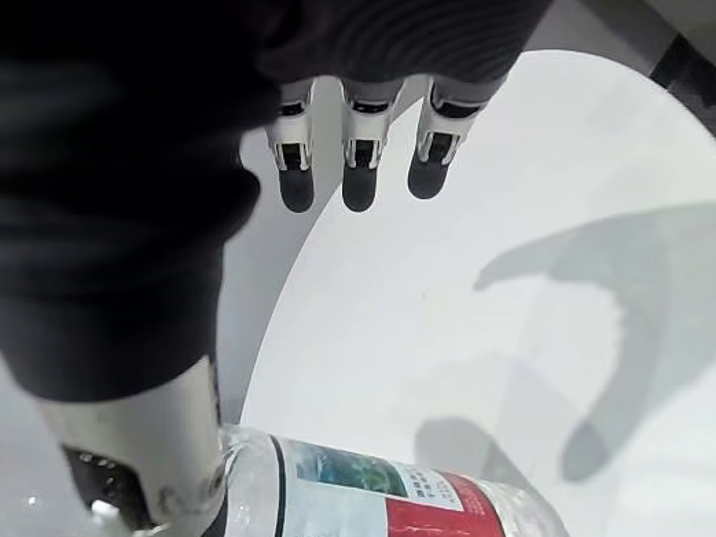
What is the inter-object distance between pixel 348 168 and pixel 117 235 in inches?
4.84

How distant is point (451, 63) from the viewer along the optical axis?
0.071 m

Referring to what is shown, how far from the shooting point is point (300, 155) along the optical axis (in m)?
0.147

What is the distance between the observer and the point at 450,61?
0.229 feet

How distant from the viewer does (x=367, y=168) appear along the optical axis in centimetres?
16.0

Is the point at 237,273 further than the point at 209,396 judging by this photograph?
Yes

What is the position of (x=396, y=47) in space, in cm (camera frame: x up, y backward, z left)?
(3.2, -6.3, -0.5)

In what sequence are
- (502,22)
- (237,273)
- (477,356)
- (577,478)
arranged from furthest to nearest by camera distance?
(237,273) → (477,356) → (577,478) → (502,22)

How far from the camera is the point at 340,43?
0.193 ft

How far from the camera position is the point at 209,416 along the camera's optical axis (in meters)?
0.065

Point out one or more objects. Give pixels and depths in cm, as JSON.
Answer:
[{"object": "black ribbed cover", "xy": [80, 116], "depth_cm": 4.0}]

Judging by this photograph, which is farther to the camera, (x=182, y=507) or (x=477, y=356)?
(x=477, y=356)

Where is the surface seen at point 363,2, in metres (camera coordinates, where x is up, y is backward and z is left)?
(0.033, -0.054, -0.001)

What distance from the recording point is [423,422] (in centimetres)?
27.5

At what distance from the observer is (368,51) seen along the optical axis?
63mm

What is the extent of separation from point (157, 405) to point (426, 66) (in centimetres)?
6.6

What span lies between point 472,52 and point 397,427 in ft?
0.880
